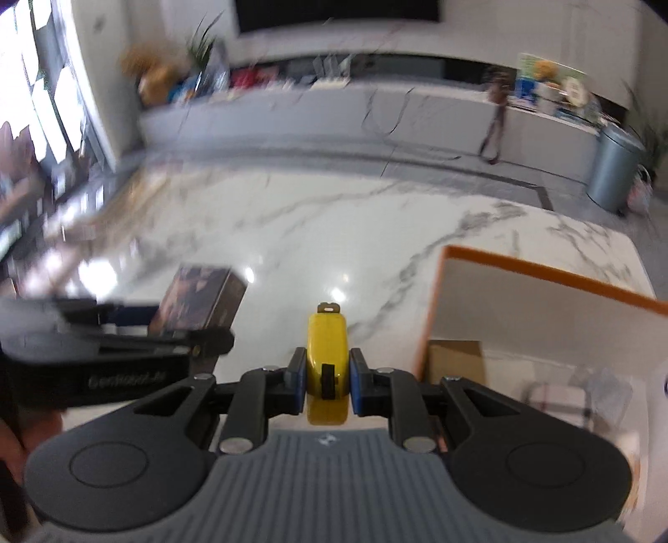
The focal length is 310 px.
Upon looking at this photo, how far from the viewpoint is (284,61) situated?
5.270ft

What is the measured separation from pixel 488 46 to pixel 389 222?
5.116 ft

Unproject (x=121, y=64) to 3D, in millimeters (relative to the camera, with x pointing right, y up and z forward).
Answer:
(-1587, 1656, 1555)

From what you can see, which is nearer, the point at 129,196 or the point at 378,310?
the point at 378,310

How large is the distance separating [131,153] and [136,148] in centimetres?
6.0

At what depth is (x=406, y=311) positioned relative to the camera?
1.051 ft

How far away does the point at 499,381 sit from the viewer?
222 millimetres

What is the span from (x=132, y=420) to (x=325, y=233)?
1.246ft

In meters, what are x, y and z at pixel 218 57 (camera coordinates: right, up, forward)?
(-0.746, 1.523, 1.632)

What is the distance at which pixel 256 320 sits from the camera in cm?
33.2

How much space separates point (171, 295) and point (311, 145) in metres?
1.62

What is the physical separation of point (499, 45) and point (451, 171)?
2.729 feet

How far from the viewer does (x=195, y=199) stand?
0.54 m

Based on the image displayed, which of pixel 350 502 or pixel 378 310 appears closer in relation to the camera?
pixel 350 502

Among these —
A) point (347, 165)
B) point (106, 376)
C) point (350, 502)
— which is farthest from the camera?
point (347, 165)

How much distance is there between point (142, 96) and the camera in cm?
174.5

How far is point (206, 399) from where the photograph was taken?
77mm

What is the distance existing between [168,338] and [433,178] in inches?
53.56

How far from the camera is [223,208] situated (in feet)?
1.64

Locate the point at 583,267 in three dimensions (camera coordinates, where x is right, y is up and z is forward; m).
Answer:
(0.357, 0.020, 0.332)

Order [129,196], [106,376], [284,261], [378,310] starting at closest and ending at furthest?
[106,376], [378,310], [284,261], [129,196]

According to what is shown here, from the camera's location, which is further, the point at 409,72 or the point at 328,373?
the point at 409,72

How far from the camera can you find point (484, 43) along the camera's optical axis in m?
1.14
